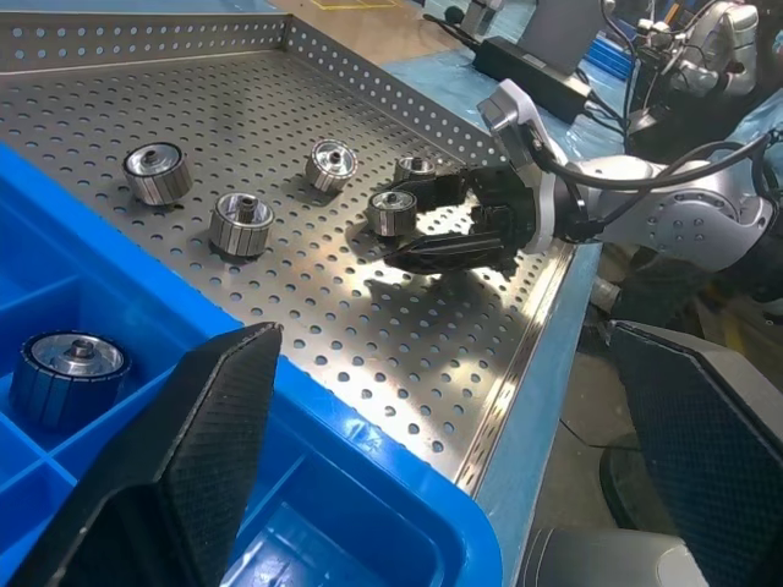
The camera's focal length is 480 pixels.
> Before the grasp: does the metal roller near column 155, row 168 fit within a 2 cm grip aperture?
No.
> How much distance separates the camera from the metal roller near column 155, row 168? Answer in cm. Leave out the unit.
27.6
